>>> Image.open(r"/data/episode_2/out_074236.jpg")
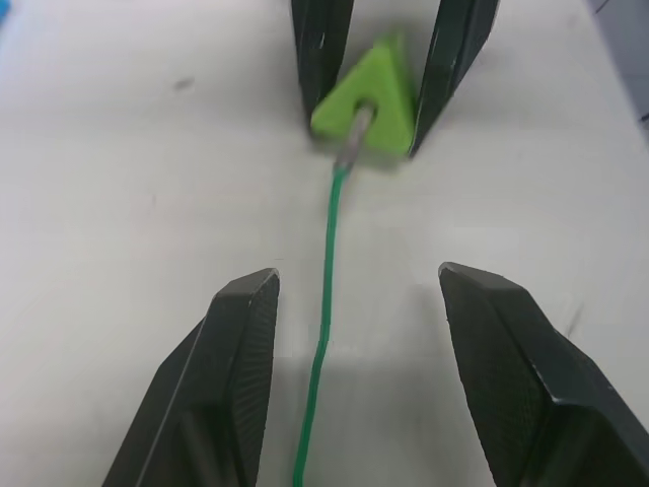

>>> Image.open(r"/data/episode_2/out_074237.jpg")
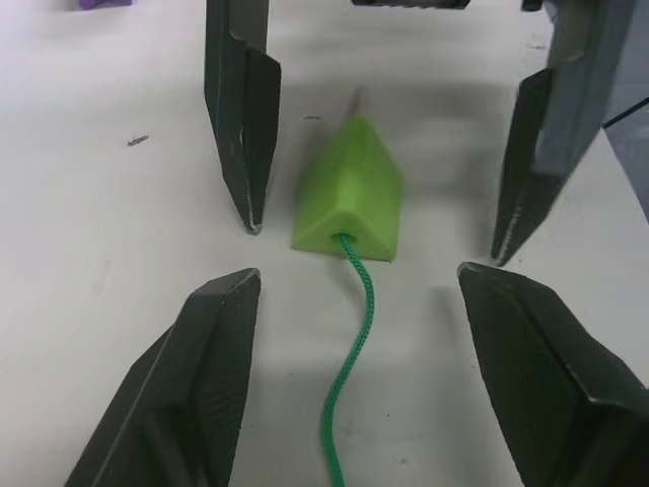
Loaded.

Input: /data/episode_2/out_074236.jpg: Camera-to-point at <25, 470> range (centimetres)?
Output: 10
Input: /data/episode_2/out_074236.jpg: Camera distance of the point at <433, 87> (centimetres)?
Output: 12
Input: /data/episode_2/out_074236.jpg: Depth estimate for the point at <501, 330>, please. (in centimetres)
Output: 7
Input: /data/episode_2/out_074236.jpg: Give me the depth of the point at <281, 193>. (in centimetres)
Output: 13
